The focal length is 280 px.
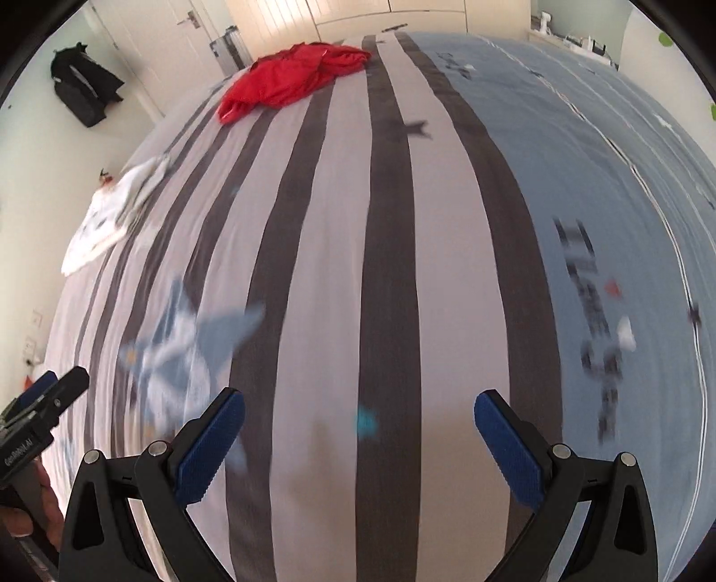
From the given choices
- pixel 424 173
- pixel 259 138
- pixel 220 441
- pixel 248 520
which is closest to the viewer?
pixel 220 441

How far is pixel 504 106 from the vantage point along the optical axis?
28.9cm

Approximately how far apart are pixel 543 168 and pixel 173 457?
1.255 feet

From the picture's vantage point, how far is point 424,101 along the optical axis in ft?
1.079

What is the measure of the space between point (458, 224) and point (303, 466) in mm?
245

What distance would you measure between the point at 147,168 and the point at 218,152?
0.686 feet

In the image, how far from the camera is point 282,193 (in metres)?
0.301

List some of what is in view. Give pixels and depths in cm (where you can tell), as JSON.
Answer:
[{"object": "red garment", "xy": [291, 78], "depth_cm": 39.3}, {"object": "bedcover", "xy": [603, 178]}]

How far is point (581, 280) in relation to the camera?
0.618 feet

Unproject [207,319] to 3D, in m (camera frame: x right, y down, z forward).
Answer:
(-0.152, 0.014, 0.254)

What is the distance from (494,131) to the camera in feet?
0.893

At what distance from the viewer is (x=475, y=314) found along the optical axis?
20.2cm

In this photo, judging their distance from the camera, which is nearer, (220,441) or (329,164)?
(220,441)

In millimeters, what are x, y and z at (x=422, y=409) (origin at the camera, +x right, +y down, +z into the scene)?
(47, 75, 185)

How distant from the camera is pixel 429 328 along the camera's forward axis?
20.7cm

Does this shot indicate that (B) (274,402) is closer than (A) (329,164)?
Yes

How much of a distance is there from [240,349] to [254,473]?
111mm

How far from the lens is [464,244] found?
0.227 meters
